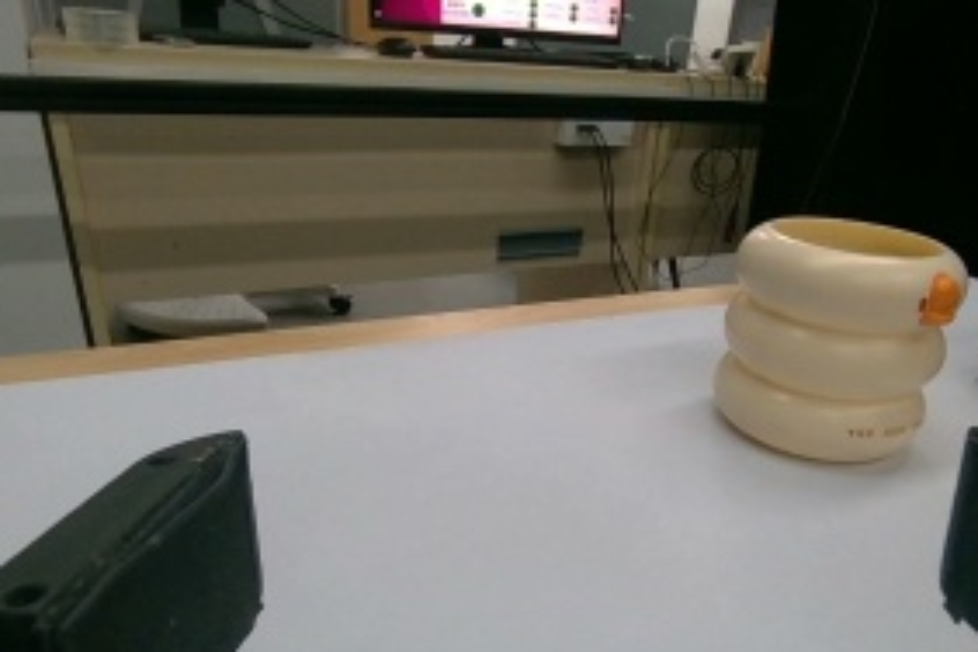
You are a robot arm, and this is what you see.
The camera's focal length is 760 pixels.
The real-world width of the cream holder at (851, 299) is close to 99mm.
From where the picture was taken, the cream holder at (851, 299) is about 320mm away.
